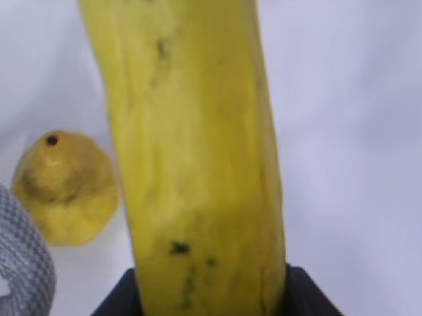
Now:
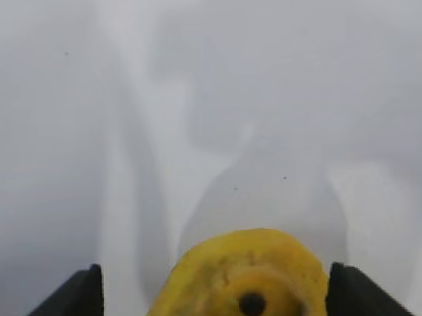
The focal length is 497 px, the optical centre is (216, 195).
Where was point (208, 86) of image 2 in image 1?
[19, 66]
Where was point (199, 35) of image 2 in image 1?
[5, 37]
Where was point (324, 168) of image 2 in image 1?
[99, 98]
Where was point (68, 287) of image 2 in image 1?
on the gripper
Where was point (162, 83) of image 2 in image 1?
out of view
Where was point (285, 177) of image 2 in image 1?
[78, 108]
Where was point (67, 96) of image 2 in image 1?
out of view
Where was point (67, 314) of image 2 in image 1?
on the gripper
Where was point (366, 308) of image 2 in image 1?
on the gripper
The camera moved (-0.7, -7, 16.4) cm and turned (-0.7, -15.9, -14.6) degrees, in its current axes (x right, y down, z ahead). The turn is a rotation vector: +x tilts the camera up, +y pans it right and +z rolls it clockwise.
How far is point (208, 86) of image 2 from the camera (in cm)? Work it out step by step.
Same point in image 1: (19, 66)
Lens distortion: small
With the camera's turn undone = (19, 66) rotated by (0.7, 15.9, 14.6) degrees = (201, 41)
Parallax in y = 41 − 86 = -45 px
Pixels from centre = 41 − 195 = -154 px
Depth = (focal length × move down − pixels from centre × move ahead) ÷ parallax = (497 × (-7) − (-154) × 16.4) ÷ (-45) = (-3479 − (-2525.6)) ÷ (-45) = -953.4 ÷ (-45) = 21.2 cm
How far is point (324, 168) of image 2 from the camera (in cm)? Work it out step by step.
Same point in image 1: (99, 98)
Lens distortion: small
With the camera's turn undone = (99, 98) rotated by (0.7, 15.9, 14.6) degrees = (266, 85)
Parallax in y = 85 − 168 = -83 px
Pixels from centre = 85 − 195 = -110 px
Depth = (focal length × move down − pixels from centre × move ahead) ÷ parallax = (497 × (-7) − (-110) × 16.4) ÷ (-83) = (-3479 − (-1804)) ÷ (-83) = -1675 ÷ (-83) = 20.2 cm
